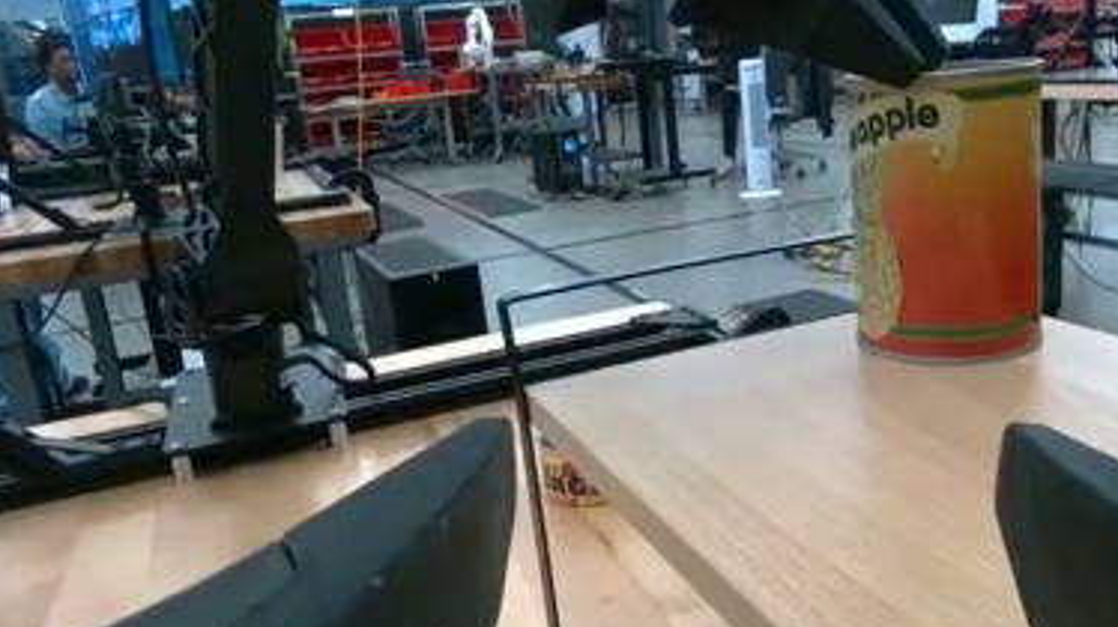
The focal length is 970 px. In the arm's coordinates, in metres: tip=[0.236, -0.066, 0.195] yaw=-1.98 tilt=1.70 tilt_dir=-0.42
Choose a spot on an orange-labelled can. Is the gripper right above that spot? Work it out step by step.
Orange-labelled can: pixel (949, 207)
Spot straight below the gripper: below the picture
Offset right in the picture ≈ 0.088 m
Offset up in the picture ≈ 0.230 m
Picture right, in the arm's axes = (cos(yaw), sin(yaw)) = (cos(-1.98), sin(-1.98)) = (-0.398, -0.917)
Picture up, in the arm's axes = (-sin(yaw), cos(yaw)) = (0.917, -0.398)
Move = offset right × picture right + offset up × picture up = 0.088 × (-0.398, -0.917) + 0.230 × (0.917, -0.398) = (0.176, -0.172) m
Goal = tip + move = (0.236, -0.066) + (0.176, -0.172) = (0.412, -0.238) m
Length of the move = √(0.176² + (-0.172)²) = 0.246 m
Lined up (within 0.02 m)? 0.246 ≥ 0.02, so no
